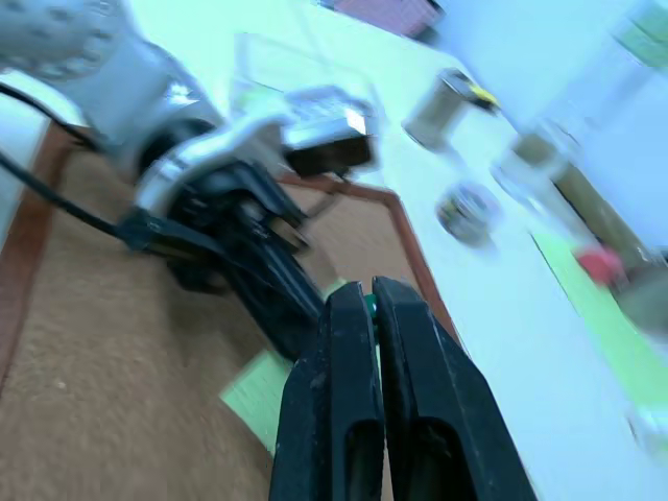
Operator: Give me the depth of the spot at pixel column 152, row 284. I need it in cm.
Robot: 23.5 cm.
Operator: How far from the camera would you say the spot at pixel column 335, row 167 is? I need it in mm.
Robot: 202 mm.
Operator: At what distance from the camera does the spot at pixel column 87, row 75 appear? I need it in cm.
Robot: 19.6 cm.
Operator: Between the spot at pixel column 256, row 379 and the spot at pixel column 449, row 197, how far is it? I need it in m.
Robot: 0.296 m.
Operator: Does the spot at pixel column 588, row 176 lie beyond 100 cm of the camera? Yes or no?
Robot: No.
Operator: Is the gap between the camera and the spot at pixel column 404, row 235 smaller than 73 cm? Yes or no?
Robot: Yes.
